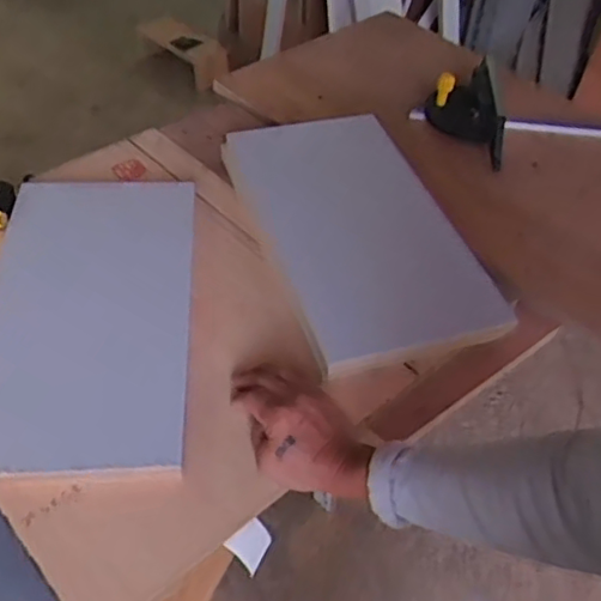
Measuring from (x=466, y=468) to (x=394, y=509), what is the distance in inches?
3.31

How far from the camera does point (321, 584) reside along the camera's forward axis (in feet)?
4.97

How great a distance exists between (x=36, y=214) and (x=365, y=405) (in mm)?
455

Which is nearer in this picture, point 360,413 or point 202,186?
point 360,413

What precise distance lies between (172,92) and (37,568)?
1.92 metres

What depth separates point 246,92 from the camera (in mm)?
1158

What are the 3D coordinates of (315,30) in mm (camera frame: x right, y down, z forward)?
(45, -815, 2141)

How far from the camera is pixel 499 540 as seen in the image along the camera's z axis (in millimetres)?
546

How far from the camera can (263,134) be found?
3.255 ft

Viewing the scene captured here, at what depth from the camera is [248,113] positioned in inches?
42.90

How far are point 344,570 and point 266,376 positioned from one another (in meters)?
0.97

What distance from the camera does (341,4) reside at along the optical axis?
1.98 meters

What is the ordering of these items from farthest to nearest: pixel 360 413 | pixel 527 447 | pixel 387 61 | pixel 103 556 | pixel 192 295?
pixel 387 61 → pixel 192 295 → pixel 360 413 → pixel 103 556 → pixel 527 447

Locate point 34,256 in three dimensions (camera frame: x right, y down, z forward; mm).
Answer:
(-309, -51, 839)

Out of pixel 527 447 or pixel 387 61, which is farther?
pixel 387 61

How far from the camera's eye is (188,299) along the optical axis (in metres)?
0.84

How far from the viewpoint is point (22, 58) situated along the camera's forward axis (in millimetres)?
2555

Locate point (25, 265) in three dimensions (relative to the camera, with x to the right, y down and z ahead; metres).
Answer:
(-0.317, -0.041, 0.834)

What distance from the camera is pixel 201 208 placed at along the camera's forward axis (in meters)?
0.92

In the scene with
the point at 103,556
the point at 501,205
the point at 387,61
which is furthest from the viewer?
the point at 387,61

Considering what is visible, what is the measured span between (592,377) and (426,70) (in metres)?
1.03

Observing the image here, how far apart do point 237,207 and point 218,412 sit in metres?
0.31

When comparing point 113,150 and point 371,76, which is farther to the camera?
point 371,76
